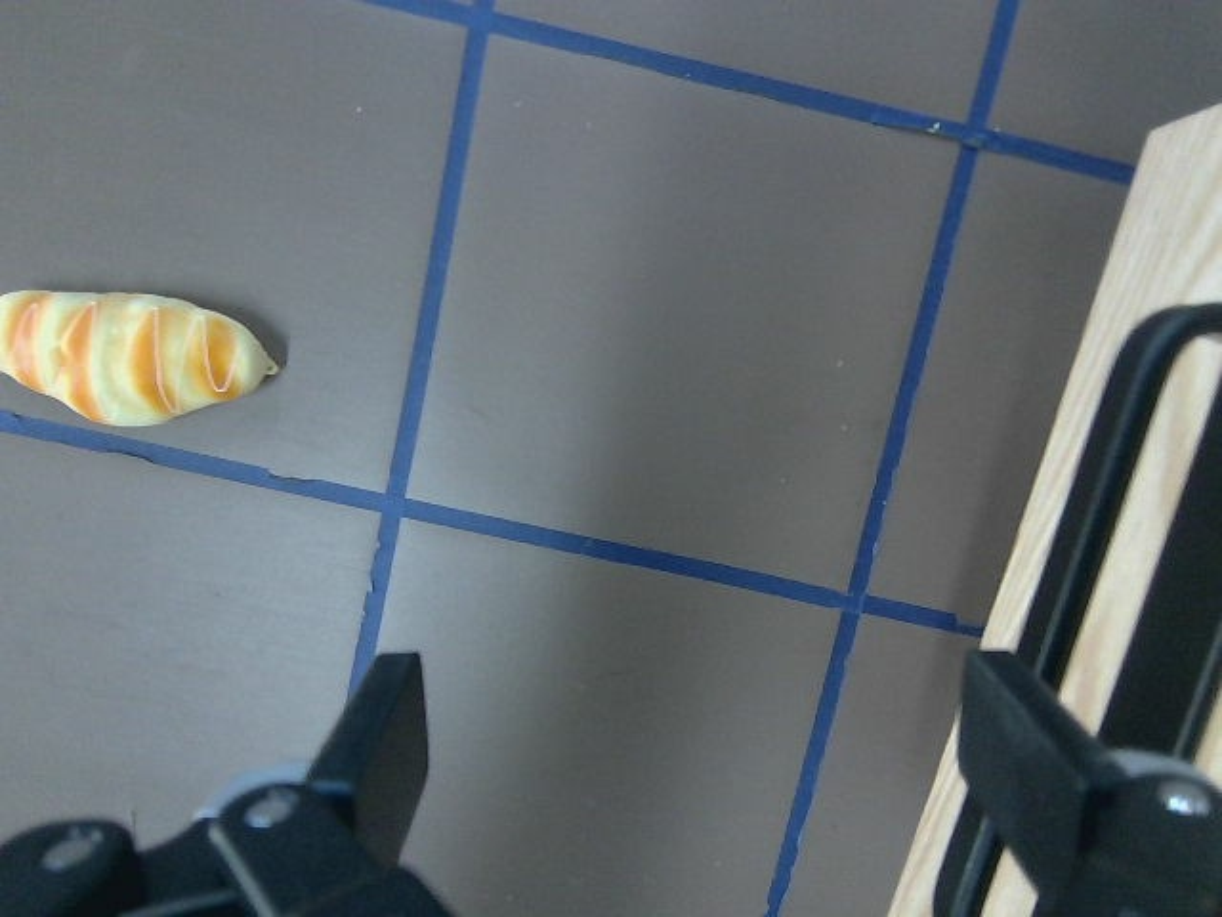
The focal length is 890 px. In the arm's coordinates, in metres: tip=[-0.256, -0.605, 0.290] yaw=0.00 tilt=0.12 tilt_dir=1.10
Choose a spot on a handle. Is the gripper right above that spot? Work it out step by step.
Handle: pixel (1091, 524)
Spot straight below the gripper: (632, 474)
Gap right in the picture ≈ 0.090 m
Gap up in the picture ≈ 0.019 m (measured in the arm's xy plane; from this camera angle, the point appears below the landing spot)
Picture right, in the arm's axes = (cos(yaw), sin(yaw)) = (cos(0.00), sin(0.00)) = (1.000, 0.000)
Picture up, in the arm's axes = (-sin(yaw), cos(yaw)) = (0.000, 1.000)
Move = gap right · picture right + gap up · picture up = 0.090 · (1.000, 0.000) + 0.019 · (0.000, 1.000) = (0.090, 0.019) m
Goal = tip + move = (-0.256, -0.605) + (0.090, 0.019) = (-0.166, -0.586) m
Distance to move = √(0.090² + 0.019²) = 0.092 m
Lined up (within 0.02 m)? 0.092 ≥ 0.02, so no
